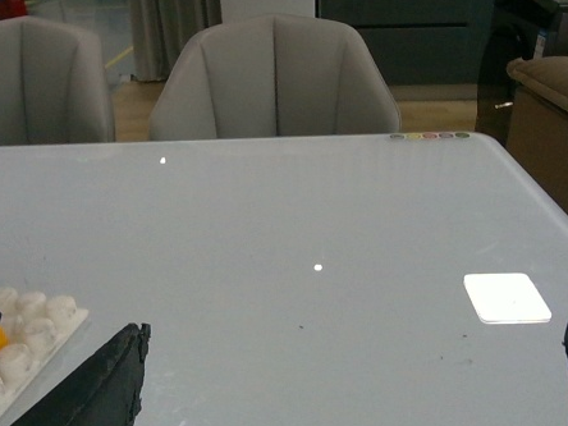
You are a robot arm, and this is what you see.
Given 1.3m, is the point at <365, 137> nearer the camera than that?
Yes
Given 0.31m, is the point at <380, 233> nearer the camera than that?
No
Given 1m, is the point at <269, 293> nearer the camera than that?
Yes
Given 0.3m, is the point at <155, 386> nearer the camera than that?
No
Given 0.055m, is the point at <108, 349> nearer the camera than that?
No
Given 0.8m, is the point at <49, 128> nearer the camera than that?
No
